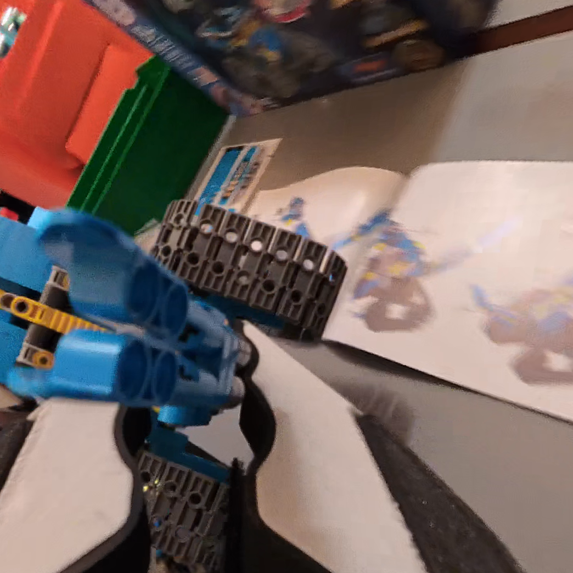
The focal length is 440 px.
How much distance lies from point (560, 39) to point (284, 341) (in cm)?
24.4

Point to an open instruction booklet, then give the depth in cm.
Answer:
(527,291), 25.3 cm

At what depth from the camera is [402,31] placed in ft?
1.237

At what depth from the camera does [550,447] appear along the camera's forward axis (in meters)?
0.209

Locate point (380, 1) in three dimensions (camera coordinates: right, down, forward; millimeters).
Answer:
(54, -183, 358)

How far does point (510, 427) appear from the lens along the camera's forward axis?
22.2cm

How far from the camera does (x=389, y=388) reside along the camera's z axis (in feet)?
0.899

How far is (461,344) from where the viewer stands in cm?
25.6

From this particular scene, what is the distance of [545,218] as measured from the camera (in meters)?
0.269

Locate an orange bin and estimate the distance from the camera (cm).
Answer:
[41, 86], 69.2 cm

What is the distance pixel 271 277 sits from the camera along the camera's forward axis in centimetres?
18.9

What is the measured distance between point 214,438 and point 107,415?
0.285m

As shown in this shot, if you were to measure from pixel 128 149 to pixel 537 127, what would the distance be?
0.442m

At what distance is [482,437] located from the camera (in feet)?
0.744

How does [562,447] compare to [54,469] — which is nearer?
[54,469]

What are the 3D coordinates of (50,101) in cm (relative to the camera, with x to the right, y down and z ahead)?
(-37.6, -28.4, 70.3)

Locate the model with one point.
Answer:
(105,313)

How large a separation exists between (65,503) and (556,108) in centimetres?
33.2
